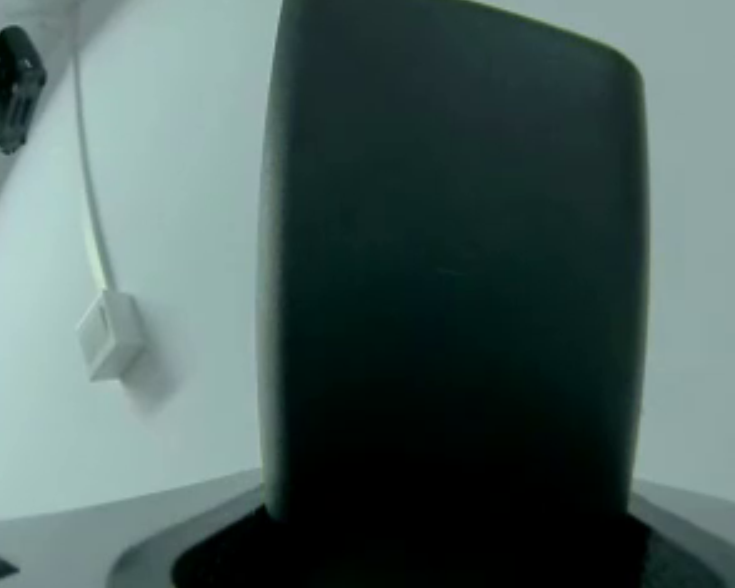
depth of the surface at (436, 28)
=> 0.067 metres.
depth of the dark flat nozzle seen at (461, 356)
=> 0.070 metres.
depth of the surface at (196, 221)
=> 0.448 metres.
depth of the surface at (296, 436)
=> 0.073 metres.
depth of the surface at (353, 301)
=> 0.070 metres.
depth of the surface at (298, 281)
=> 0.069 metres.
